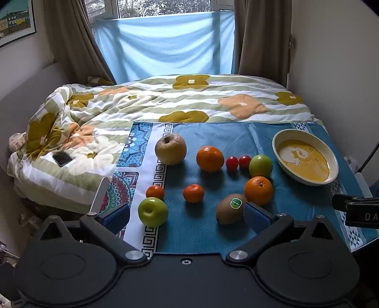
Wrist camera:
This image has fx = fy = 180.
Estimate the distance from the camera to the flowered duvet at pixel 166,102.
107 cm
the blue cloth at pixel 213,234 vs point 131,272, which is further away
The blue cloth at pixel 213,234
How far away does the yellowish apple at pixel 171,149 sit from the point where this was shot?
38 cm
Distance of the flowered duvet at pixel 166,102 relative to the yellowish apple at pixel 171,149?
78 cm
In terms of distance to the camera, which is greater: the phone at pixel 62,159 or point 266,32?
Point 266,32
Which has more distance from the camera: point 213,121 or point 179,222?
Point 213,121
